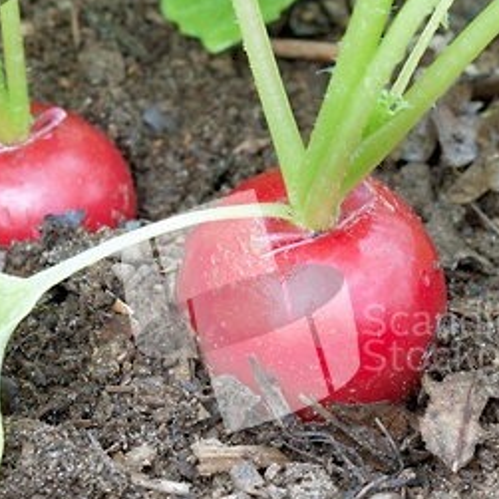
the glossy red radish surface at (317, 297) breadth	0.030 m
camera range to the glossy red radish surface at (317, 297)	0.134 m
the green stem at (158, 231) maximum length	0.028 m
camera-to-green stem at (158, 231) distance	0.124 m
